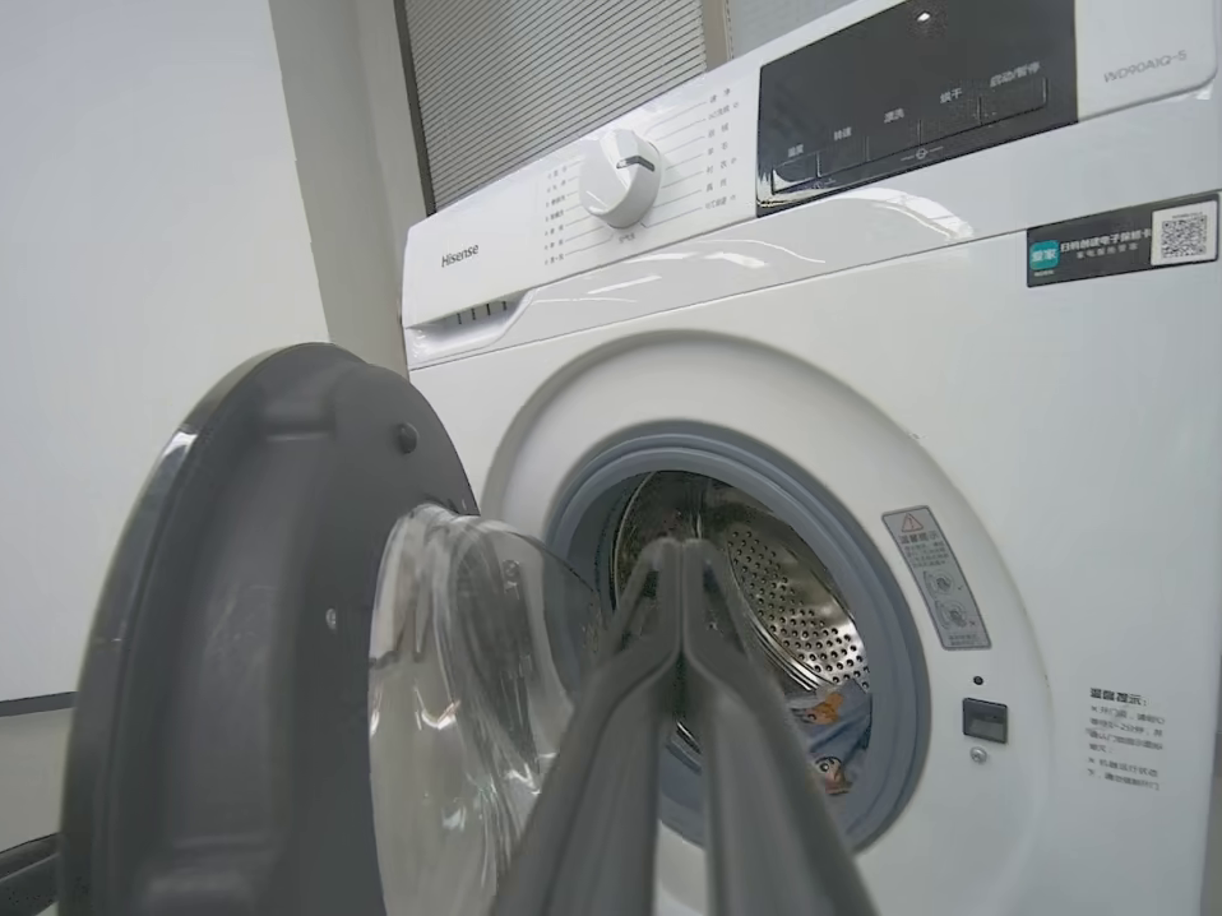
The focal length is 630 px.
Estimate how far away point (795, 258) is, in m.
0.34
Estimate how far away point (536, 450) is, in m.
0.51
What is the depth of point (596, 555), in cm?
54.8
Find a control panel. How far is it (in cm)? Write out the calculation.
Location: (917, 100)
Edges: (758, 130), (1075, 36)
Size in the image = sqrt((1075 - 758)^2 + (130 - 36)^2) = 331 px
True size ≈ 14.9 cm
Distance from the camera = focal length * true size / size in the image = 630 * 14.9 / 331 = 28.4 cm
